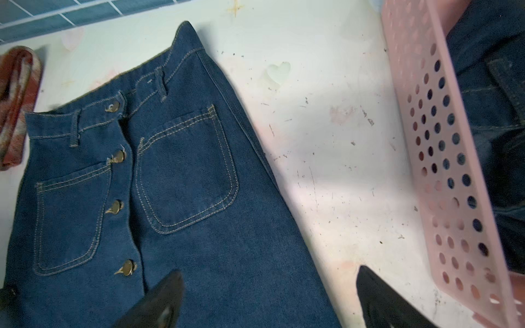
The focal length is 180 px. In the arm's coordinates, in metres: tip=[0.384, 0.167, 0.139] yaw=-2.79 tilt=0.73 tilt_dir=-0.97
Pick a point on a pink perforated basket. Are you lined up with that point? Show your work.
Pink perforated basket: at (463, 246)
Going straight down, the gripper lands at: (286, 245)
Offset right in the picture ≈ 0.138 m
Offset up in the picture ≈ 0.007 m
Picture right, in the arm's axes = (cos(yaw), sin(yaw)) = (cos(-2.79), sin(-2.79)) = (-0.939, -0.344)
Picture up, in the arm's axes = (-sin(yaw), cos(yaw)) = (0.344, -0.939)
Move = offset right * picture right + offset up * picture up = 0.138 * (-0.939, -0.344) + 0.007 * (0.344, -0.939) = (-0.127, -0.054) m
New position = tip + move = (0.384, 0.167) + (-0.127, -0.054) = (0.257, 0.113) m
Length of the move = sqrt((-0.127)^2 + (-0.054)^2) = 0.138 m
Lined up (within 0.02 m)? 0.138 >= 0.02, so no
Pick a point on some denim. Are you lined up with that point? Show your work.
Denim: at (203, 220)
Going straight down, the gripper lands at: (286, 245)
Offset right in the picture ≈ -0.101 m
Offset up in the picture ≈ 0.025 m
Picture right, in the arm's axes = (cos(yaw), sin(yaw)) = (cos(-2.79), sin(-2.79)) = (-0.939, -0.344)
Picture up, in the arm's axes = (-sin(yaw), cos(yaw)) = (0.344, -0.939)
Move = offset right * picture right + offset up * picture up = -0.101 * (-0.939, -0.344) + 0.025 * (0.344, -0.939) = (0.103, 0.011) m
New position = tip + move = (0.384, 0.167) + (0.103, 0.011) = (0.487, 0.178) m
Length of the move = sqrt(0.103^2 + 0.011^2) = 0.104 m
Lined up (within 0.02 m)? 0.104 >= 0.02, so no
